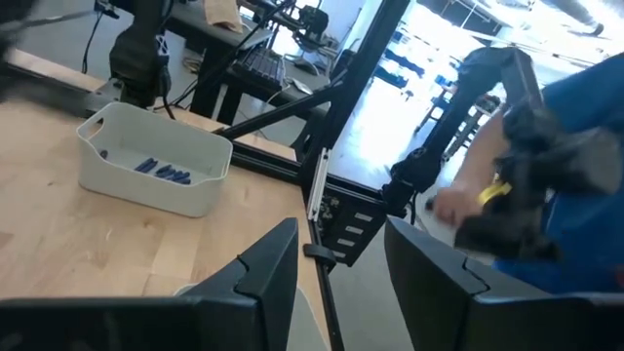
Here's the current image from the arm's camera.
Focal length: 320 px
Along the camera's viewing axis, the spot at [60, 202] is 39.0 cm out.
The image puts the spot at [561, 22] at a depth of 393.7 cm.
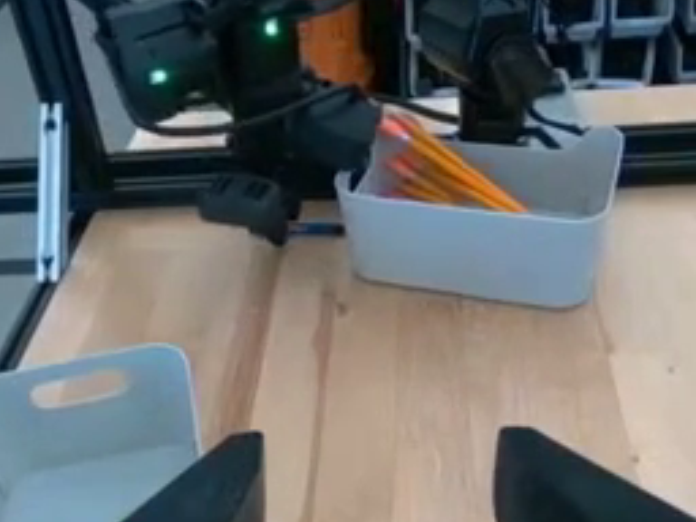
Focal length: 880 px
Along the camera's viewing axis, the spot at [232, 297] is 67.6 cm out.
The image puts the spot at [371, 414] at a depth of 56.4 cm.
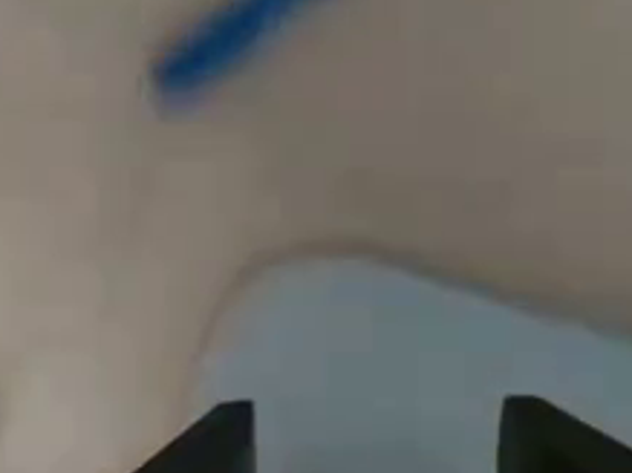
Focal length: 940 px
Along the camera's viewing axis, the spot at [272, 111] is 15.6 cm out.
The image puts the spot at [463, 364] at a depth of 16.6 cm.
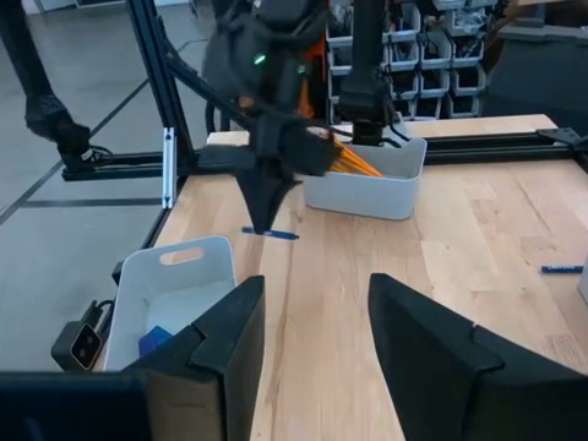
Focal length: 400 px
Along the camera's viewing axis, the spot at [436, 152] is 74.8 cm out.
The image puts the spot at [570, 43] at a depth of 173.5 cm.
